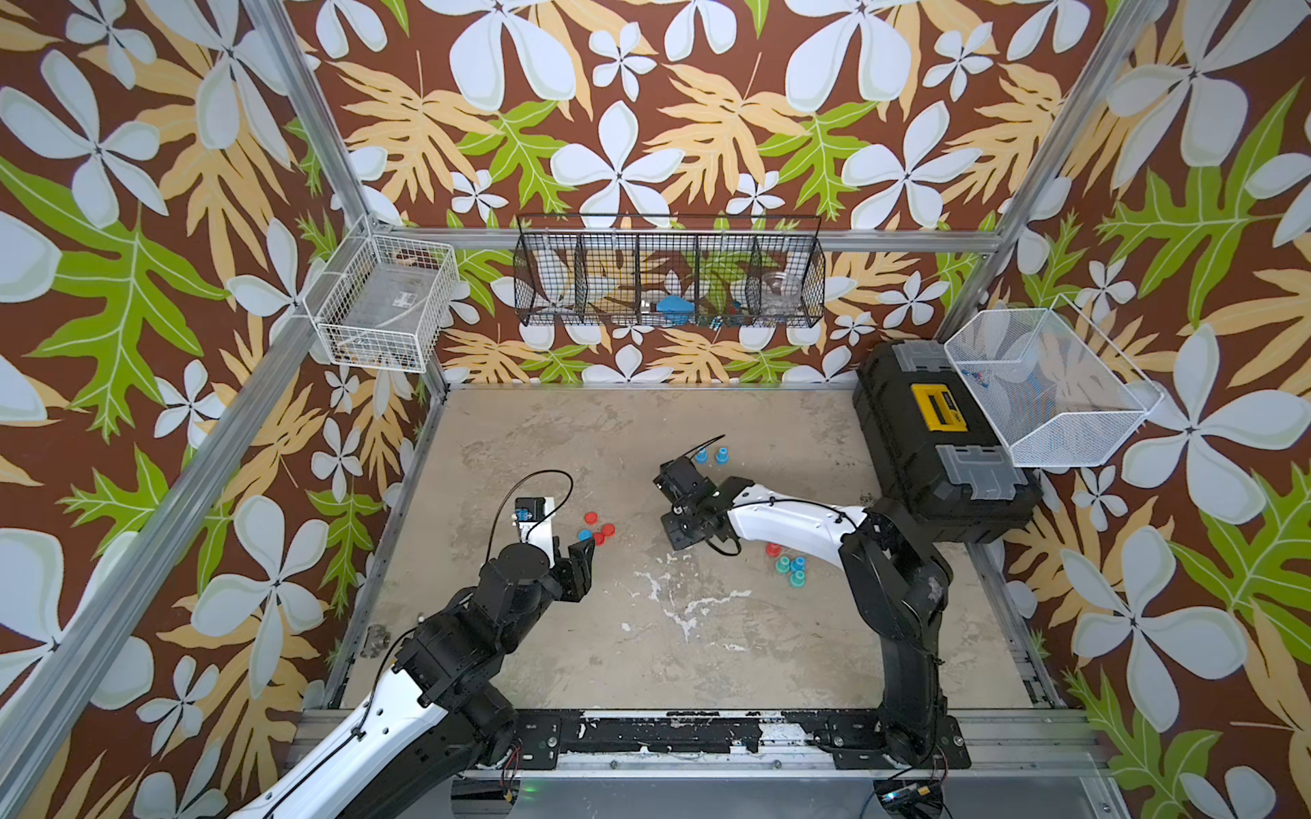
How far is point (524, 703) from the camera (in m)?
0.794
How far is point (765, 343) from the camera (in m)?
1.178
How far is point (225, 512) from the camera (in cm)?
62.8
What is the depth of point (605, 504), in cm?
102.4
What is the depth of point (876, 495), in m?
1.041
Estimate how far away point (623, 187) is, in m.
0.892
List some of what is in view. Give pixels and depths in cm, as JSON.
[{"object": "white mesh basket", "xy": [1057, 398], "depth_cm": 83.1}, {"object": "black base rail", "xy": [840, 741], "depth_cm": 75.5}, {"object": "white wire basket", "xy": [382, 302], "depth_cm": 87.0}, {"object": "black wire basket", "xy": [640, 270], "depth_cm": 99.0}, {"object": "black toolbox", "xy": [941, 468], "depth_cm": 86.2}]
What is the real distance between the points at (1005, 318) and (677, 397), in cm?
68.1
